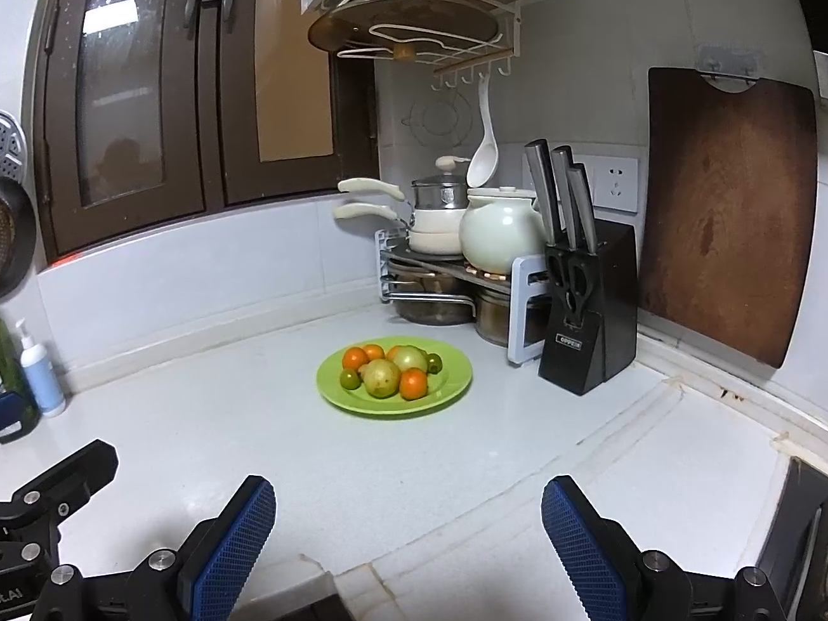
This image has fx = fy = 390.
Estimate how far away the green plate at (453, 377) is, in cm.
54.2
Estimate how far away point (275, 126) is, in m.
0.67
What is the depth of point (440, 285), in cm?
70.1
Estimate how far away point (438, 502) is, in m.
0.36
